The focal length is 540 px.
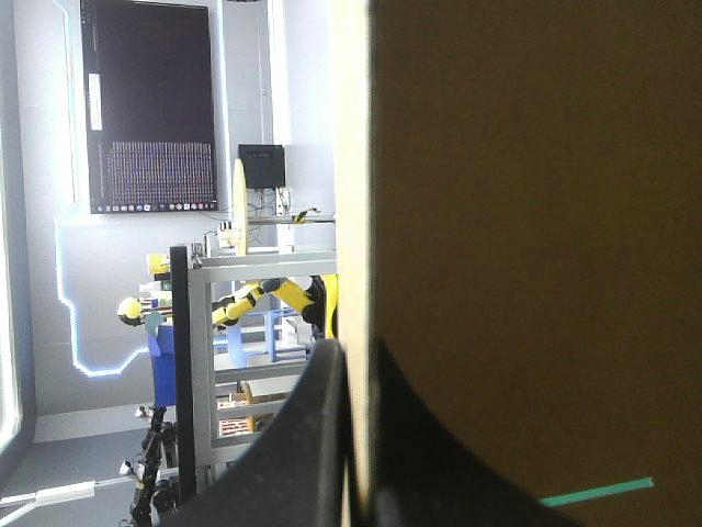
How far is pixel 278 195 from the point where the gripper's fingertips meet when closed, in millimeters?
4575

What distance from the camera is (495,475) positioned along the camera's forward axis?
2.69 inches

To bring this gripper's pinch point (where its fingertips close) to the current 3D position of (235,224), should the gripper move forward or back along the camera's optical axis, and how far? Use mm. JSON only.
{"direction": "forward", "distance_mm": 2750}

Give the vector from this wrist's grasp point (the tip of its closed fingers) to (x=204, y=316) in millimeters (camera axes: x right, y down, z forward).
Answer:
(-432, 212, 1526)

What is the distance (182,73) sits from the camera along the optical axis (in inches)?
177.57

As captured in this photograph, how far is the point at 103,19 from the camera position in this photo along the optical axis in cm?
434.4

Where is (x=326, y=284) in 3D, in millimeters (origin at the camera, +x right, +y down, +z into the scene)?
(-133, 315, 3520)

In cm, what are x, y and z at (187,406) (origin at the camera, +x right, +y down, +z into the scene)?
(-47.9, 51.1, 163.8)

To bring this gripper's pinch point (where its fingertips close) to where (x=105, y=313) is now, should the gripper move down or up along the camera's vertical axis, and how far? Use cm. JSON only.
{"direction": "down", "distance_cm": 60.5}

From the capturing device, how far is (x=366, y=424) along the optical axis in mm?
83

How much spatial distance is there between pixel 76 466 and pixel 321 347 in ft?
15.877

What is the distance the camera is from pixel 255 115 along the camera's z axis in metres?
4.697

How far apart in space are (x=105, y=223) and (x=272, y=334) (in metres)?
1.638

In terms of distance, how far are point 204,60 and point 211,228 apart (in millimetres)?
1409

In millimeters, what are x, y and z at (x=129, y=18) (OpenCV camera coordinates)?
(-1735, -1751, 4389)

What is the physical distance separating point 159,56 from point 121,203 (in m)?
1.241

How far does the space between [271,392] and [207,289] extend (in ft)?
6.732

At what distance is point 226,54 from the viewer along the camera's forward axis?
460.8cm

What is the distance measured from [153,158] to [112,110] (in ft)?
1.571

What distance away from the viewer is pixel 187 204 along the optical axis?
4.582 metres

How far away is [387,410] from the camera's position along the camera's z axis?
86 millimetres

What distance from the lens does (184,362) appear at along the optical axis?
1611mm
